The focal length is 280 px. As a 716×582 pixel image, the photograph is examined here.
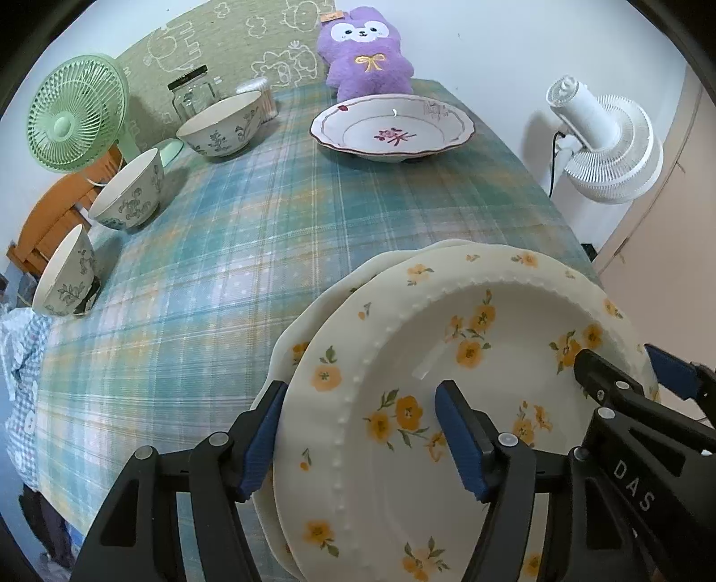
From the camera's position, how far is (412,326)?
0.116 metres

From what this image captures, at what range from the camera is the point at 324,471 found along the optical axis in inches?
3.36

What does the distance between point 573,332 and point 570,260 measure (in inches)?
3.73

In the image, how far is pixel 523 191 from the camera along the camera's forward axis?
0.699 ft

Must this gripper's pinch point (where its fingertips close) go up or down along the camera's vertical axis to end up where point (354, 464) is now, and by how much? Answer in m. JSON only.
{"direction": "down", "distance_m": 0.022}

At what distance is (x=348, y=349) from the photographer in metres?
0.108

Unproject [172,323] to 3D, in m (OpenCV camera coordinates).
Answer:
(-0.154, 0.009, 0.187)

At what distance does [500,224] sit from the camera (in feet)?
0.642

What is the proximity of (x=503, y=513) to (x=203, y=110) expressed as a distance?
0.491 m

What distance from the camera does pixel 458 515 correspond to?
0.093 metres

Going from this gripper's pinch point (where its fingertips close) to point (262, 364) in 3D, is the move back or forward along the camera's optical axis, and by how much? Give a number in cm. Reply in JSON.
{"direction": "forward", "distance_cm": 3.4}

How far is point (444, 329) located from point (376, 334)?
0.116 ft

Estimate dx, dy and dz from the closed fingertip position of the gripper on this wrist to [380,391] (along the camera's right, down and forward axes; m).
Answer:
(0.008, -0.002, -0.020)

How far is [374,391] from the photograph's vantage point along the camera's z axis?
10.8 cm

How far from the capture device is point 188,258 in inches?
8.60

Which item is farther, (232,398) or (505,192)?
(505,192)

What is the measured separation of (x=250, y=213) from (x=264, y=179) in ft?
0.182

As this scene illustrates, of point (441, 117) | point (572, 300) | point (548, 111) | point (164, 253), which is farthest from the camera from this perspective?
point (548, 111)

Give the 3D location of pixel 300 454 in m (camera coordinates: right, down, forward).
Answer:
(-0.022, 0.051, 0.088)

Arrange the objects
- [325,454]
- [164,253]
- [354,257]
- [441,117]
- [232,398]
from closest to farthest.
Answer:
1. [325,454]
2. [232,398]
3. [354,257]
4. [164,253]
5. [441,117]

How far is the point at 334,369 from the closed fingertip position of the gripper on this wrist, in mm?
31

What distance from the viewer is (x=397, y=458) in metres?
0.104

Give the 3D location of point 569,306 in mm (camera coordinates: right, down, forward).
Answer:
(111, -3, 116)

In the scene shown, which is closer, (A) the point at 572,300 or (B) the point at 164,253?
(A) the point at 572,300

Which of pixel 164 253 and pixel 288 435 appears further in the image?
pixel 164 253

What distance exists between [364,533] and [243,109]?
14.84 inches

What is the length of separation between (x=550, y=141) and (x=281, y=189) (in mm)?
725
